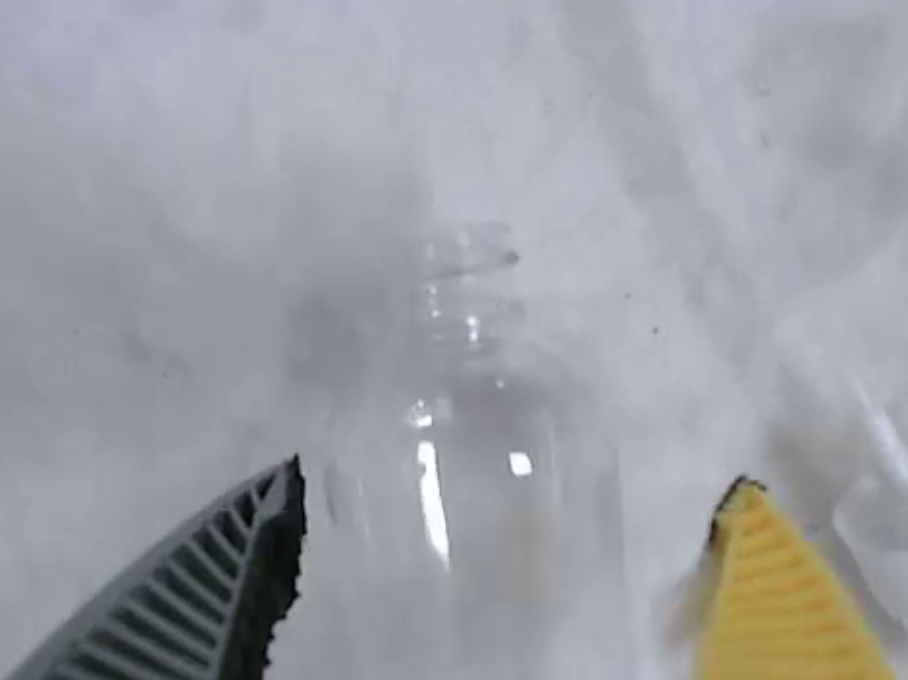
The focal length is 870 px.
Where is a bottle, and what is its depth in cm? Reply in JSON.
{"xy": [477, 509], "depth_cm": 14.9}
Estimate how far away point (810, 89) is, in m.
0.130
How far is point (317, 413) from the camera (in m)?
0.147
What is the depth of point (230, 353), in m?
0.145
